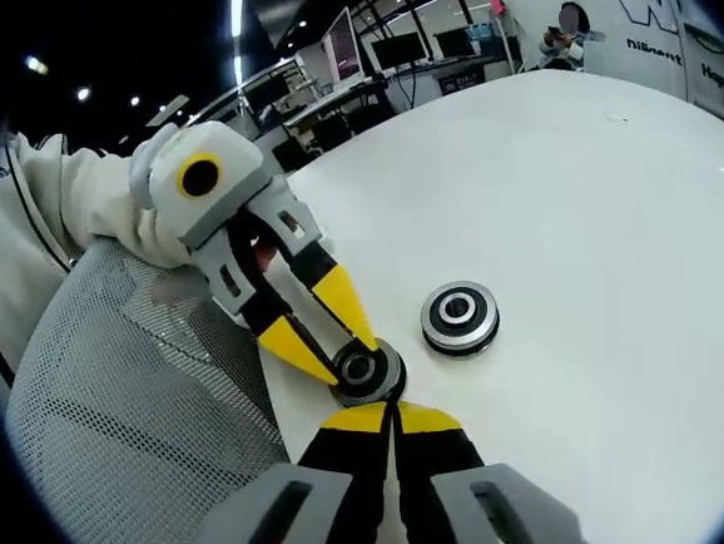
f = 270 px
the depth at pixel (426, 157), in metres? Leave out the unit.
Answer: 0.325
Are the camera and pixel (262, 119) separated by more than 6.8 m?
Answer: no
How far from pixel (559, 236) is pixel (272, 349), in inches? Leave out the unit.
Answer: 7.9
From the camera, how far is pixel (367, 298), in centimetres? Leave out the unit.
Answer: 19.3
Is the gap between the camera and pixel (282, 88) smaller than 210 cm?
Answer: no
